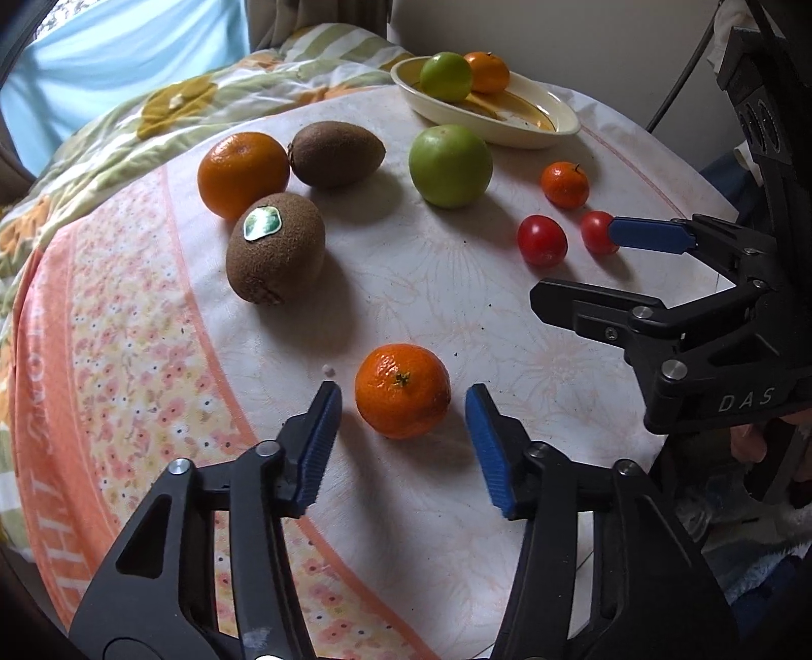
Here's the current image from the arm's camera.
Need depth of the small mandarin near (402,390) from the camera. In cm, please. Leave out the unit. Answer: 10.2
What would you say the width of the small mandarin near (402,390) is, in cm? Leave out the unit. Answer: 3.5
